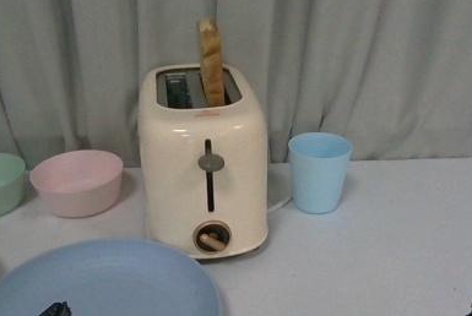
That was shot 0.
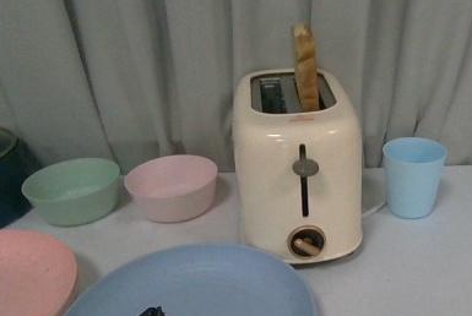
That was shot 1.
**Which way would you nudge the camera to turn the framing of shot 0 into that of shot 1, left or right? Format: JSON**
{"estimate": "left"}

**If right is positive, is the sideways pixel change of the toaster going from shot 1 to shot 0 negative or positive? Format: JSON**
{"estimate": "negative"}

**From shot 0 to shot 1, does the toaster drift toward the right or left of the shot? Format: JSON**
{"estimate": "right"}

